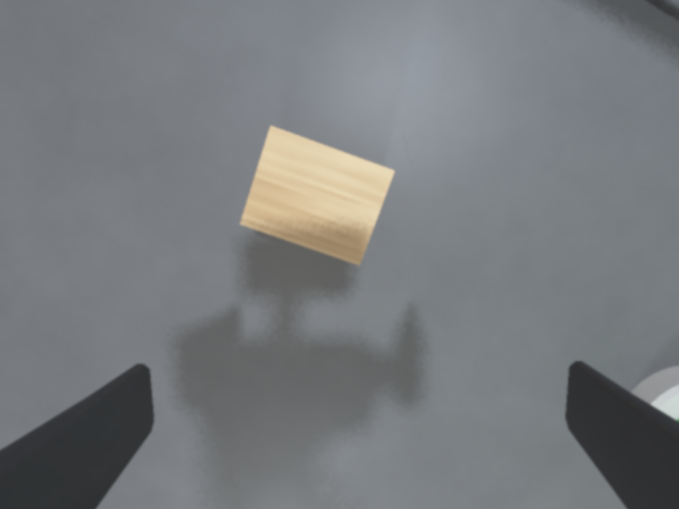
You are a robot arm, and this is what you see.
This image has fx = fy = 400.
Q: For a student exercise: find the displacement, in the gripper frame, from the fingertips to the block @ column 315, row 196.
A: left: 20 millimeters, then up: 40 millimeters, then forward: 97 millimeters
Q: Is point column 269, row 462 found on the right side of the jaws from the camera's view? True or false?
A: false
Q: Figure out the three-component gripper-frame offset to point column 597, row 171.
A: right: 151 millimeters, then up: 52 millimeters, then forward: 170 millimeters
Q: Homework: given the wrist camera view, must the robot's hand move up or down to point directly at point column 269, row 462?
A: down
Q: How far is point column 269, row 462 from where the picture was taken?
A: 289 millimeters
